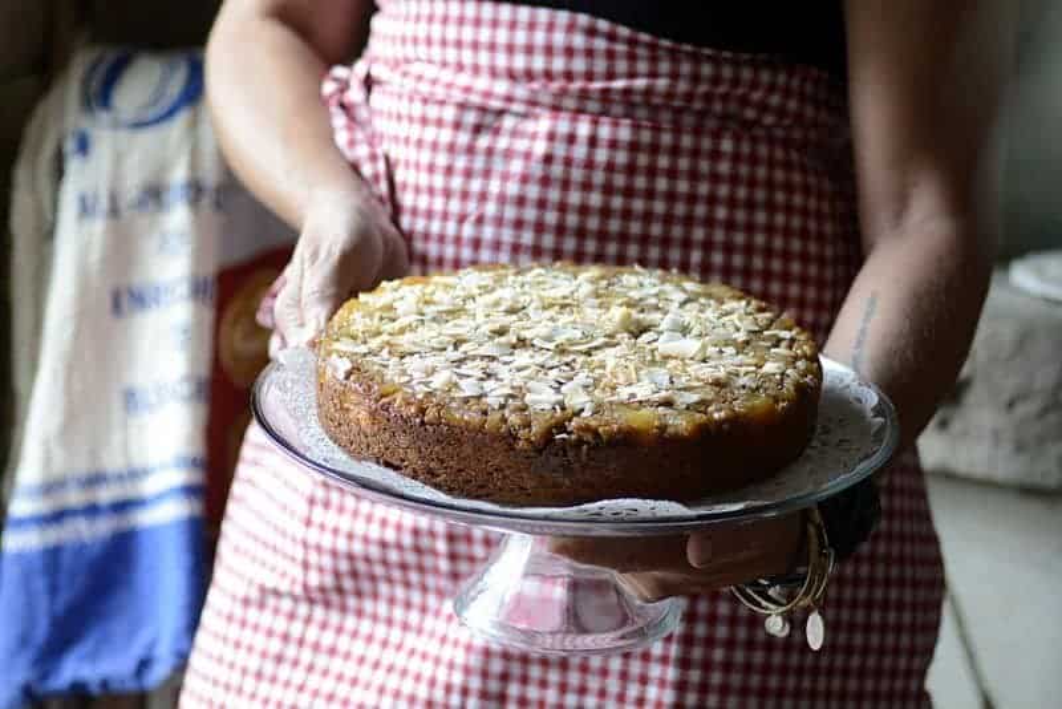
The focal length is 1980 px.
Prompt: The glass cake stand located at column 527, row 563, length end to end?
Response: about 11.9 inches

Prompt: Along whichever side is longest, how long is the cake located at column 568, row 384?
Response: about 8.9 inches

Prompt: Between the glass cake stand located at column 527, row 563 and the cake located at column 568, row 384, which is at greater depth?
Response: the glass cake stand

